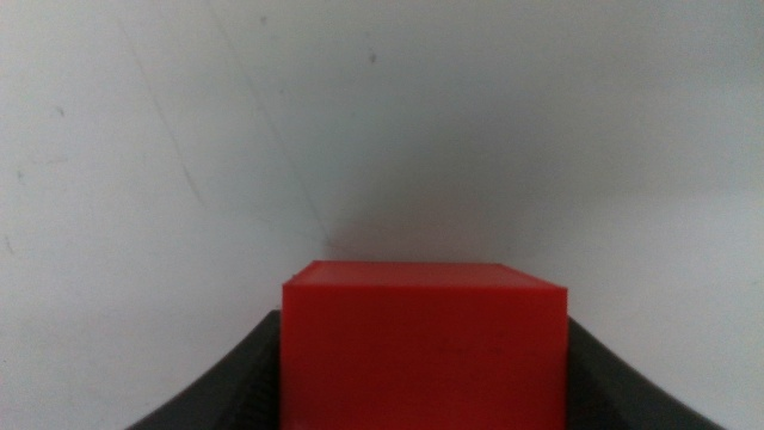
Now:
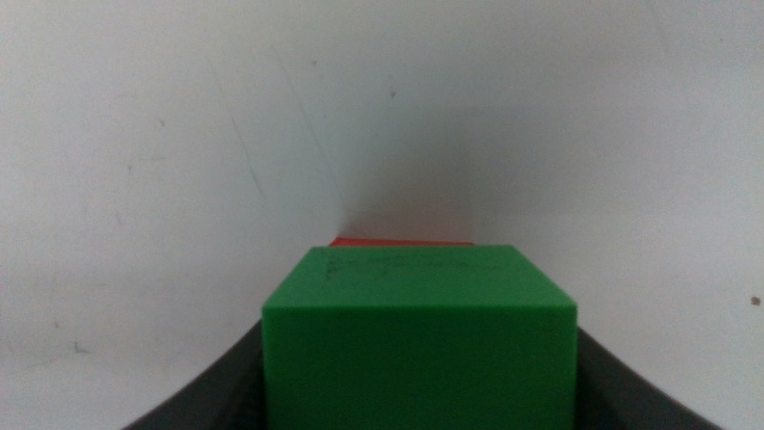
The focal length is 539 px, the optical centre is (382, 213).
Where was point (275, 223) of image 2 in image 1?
[222, 241]
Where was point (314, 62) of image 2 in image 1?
[264, 20]
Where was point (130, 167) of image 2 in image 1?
[21, 174]
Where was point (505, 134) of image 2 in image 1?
[526, 106]
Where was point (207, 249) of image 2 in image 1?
[131, 279]
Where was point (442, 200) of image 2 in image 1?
[445, 198]
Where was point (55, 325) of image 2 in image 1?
out of view
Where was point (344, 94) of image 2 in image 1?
[307, 62]
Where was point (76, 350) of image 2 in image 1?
out of view
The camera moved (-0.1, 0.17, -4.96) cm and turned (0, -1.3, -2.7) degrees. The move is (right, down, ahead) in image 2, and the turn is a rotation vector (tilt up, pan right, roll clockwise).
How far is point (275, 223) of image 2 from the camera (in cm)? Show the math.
In image 1: (222, 241)
Lens distortion: small
Without the rotation = (222, 241) rotated by (0, 1.3, 2.7) degrees = (234, 234)
Parallax in x = 234 − 275 = -41 px
Pixels from centre = 234 − 382 = -148 px
Depth = (focal length × move right − pixels from centre × move ahead) / parallax = (539 × (-0.1) − (-148) × (-4.96)) / (-41) = (-53.9 − 734.08) / (-41) = -787.98 / (-41) = 19.2 cm
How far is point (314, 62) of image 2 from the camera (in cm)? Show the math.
In image 1: (264, 20)
Lens distortion: small
Without the rotation = (264, 20) rotated by (0, 1.3, 2.7) degrees = (286, 16)
Parallax in y = 16 − 62 = -46 px
Pixels from centre = 16 − 213 = -197 px
Depth = (focal length × move down − pixels from centre × move ahead) / parallax = (539 × 0.17 − (-197) × (-4.96)) / (-46) = (91.63 − 977.12) / (-46) = -885.49 / (-46) = 19.2 cm
